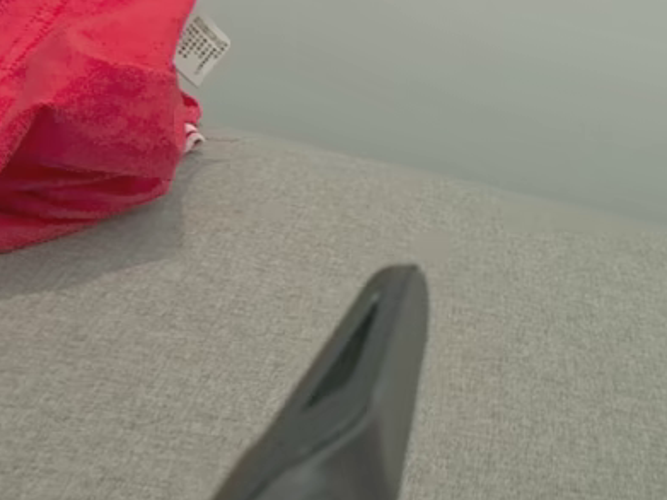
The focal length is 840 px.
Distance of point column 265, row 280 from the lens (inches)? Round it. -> 13
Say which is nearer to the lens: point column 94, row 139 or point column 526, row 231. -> point column 94, row 139
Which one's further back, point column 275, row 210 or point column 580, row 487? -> point column 275, row 210
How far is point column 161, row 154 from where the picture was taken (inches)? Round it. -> 12
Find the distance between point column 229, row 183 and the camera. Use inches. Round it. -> 16
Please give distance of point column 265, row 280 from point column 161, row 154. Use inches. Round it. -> 2
